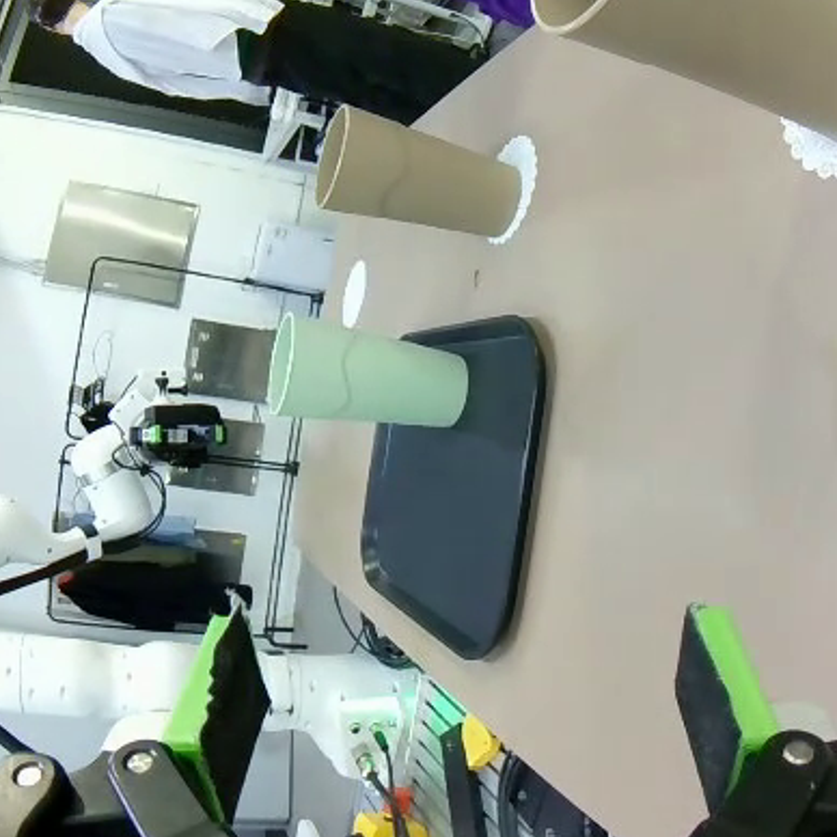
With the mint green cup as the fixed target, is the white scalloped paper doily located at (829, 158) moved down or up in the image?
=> Down
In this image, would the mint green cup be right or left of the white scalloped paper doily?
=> Left
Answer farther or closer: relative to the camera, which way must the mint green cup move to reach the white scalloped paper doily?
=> Closer
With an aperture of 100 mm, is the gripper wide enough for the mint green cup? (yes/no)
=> Yes
